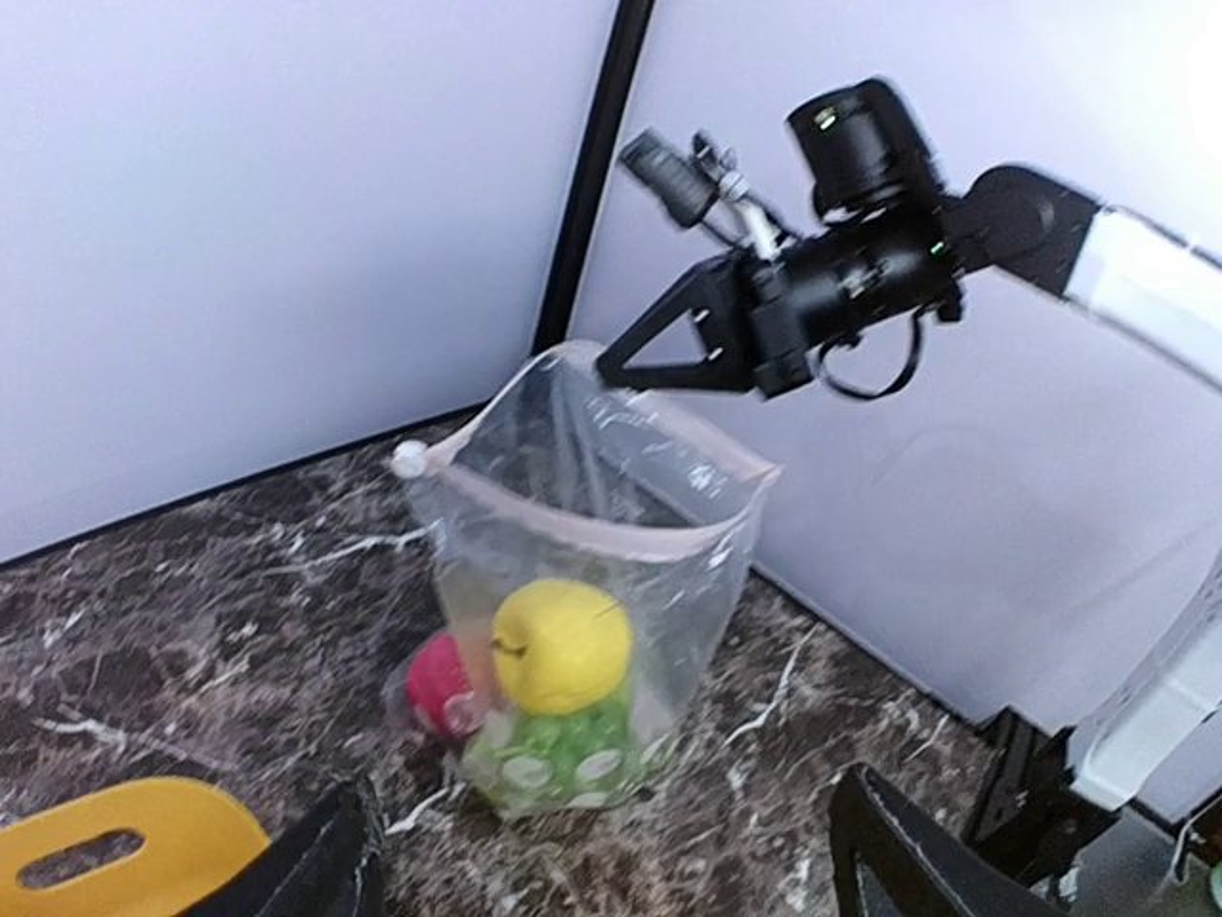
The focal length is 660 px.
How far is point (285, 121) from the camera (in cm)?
46.4
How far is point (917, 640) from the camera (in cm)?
64.9
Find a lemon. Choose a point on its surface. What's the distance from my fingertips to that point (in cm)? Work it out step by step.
Where the fingertips would meet: at (610, 808), depth ~ 9.2 cm
Lemon: at (562, 635), depth ~ 32.2 cm
Forward = object depth - fingertip depth = 32.2 - 9.2 = 23.0 cm
Right of the fingertips ~ -1.9 cm
Down from the fingertips ~ 3.3 cm
Total distance = sqrt(forward**2 + right**2 + down**2) = sqrt(23.0**2 + (-1.9)**2 + 3.3**2) = 23.3 cm
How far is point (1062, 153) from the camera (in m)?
0.43
